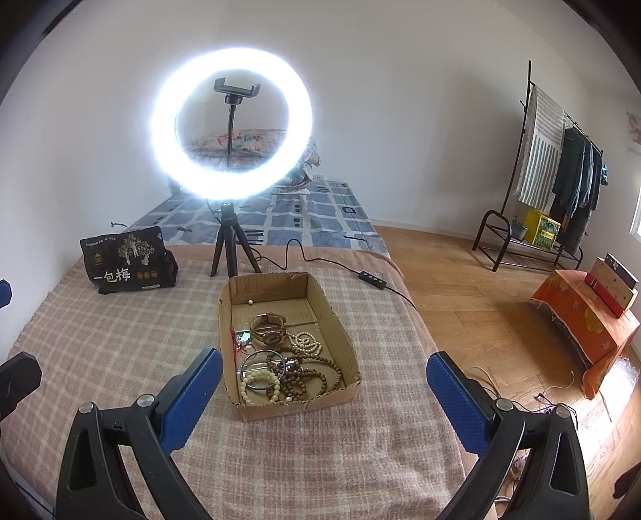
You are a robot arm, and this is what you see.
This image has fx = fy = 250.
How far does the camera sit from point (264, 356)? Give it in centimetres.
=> Roughly 37.1 cm.
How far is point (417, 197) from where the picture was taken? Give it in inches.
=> Point (417, 197) sits about 67.7 in away.
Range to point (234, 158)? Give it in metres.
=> Roughly 1.050 m.
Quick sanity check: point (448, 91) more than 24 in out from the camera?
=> Yep
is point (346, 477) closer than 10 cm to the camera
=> Nope
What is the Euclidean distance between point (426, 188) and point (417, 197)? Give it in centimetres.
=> Estimated: 11.0 cm.
